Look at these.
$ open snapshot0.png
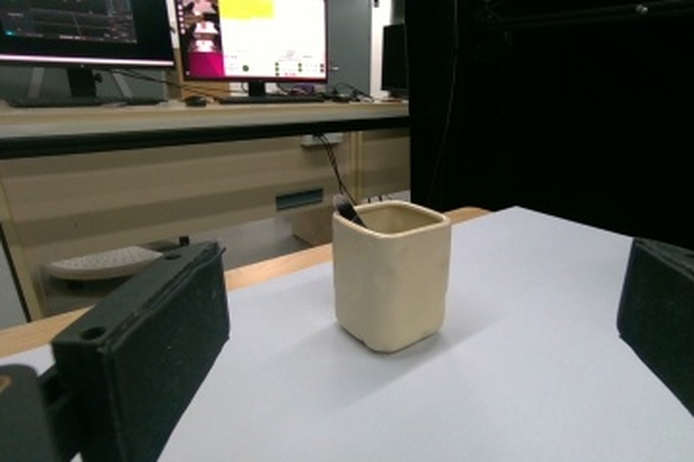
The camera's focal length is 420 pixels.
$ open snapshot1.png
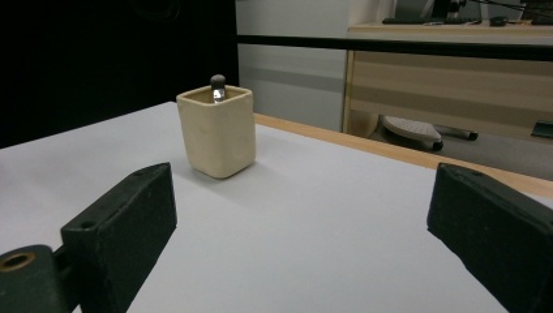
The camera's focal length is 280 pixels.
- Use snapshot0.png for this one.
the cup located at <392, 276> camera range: 12.4 inches
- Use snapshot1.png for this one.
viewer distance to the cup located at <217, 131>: 13.4 inches
